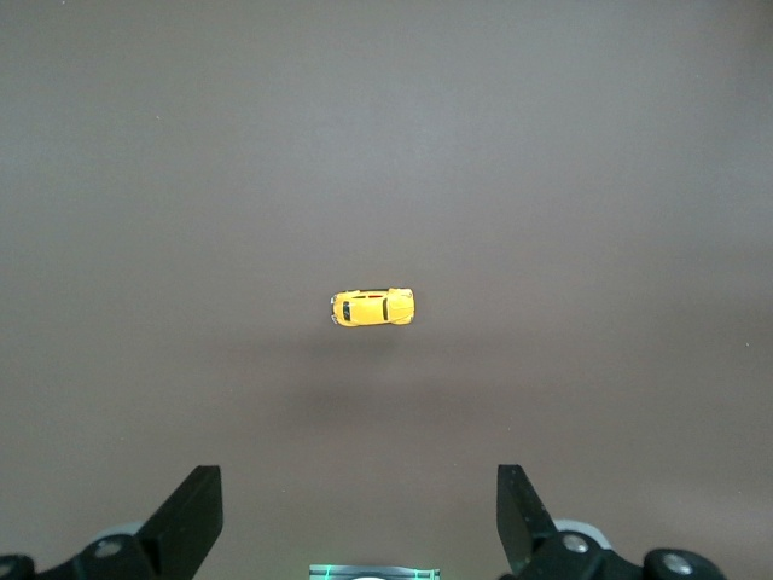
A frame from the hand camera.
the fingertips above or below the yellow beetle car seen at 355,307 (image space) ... Below
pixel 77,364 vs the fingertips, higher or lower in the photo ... Higher
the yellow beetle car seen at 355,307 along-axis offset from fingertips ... 43 centimetres
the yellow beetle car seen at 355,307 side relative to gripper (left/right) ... Left
